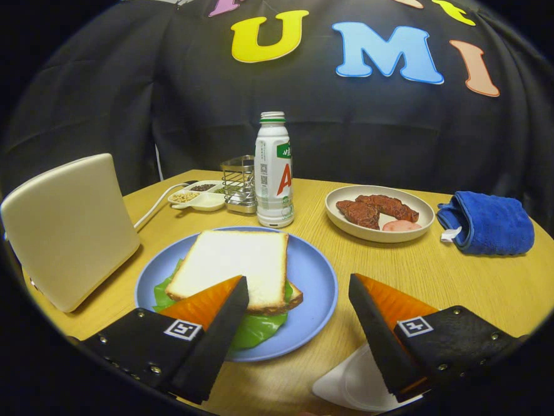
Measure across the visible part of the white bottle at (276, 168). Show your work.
Real size ≈ 5.6 cm
Opposite edges: (254, 170), (291, 168)
Size in the image = sqrt((291 - 254)^2 + (170 - 168)^2) = 37 px
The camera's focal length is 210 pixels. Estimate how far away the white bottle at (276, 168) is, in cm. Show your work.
Depth = focal length * real size / size in the image = 210 * 5.6 / 37 = 31.8 cm
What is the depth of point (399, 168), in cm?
57.9
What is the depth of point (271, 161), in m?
0.293
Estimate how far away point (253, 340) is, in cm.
12.6
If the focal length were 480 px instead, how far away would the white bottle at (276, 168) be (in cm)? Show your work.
Depth = focal length * real size / size in the image = 480 * 5.6 / 37 = 72.6 cm
